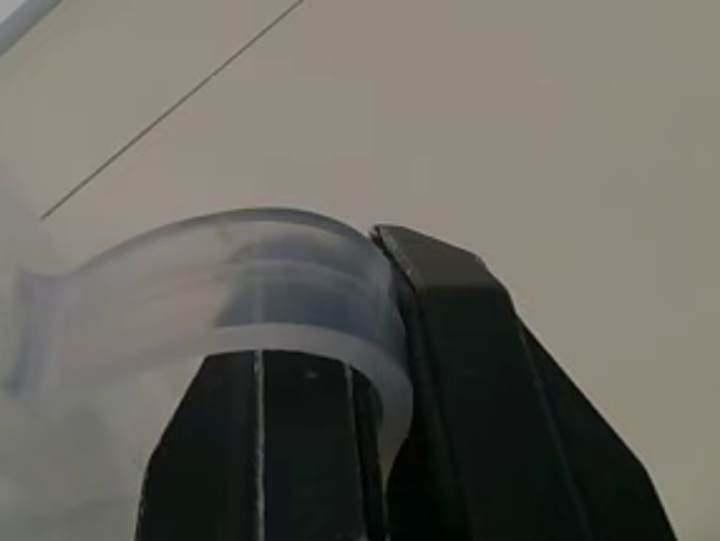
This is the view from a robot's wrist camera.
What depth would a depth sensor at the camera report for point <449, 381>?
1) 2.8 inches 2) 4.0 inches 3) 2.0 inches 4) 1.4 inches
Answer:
1
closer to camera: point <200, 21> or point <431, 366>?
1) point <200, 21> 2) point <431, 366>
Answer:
2
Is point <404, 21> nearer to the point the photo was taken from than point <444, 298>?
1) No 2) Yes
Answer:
1
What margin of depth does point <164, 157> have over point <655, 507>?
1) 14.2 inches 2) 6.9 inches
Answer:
2
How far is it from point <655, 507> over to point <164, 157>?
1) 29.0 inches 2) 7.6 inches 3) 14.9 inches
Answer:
2
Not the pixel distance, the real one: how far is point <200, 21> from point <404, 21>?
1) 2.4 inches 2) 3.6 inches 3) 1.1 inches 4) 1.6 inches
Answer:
1
